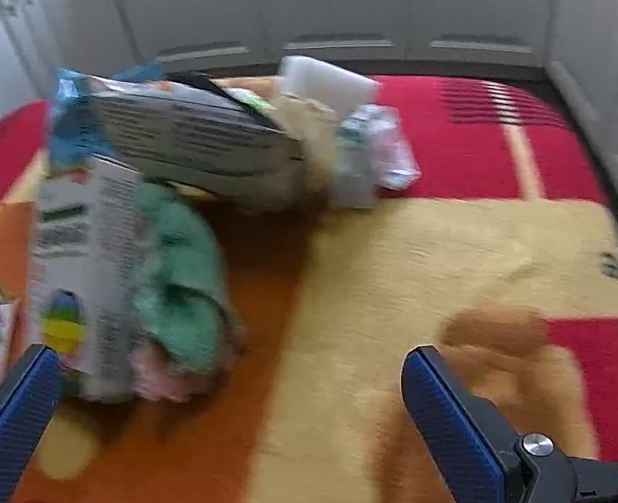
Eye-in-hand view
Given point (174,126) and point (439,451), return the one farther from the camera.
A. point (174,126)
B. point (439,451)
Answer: A.
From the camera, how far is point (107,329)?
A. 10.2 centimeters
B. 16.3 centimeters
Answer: B.
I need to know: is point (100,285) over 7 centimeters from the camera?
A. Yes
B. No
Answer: A.
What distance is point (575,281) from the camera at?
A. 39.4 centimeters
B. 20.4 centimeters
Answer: B.
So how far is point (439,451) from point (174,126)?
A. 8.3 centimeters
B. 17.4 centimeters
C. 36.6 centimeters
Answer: B.
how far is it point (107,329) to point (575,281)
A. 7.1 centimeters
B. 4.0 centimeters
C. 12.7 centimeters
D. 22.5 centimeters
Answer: D.
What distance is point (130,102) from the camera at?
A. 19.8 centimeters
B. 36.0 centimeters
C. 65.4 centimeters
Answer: A.
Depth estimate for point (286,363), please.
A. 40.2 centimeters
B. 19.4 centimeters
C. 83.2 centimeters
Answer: B.
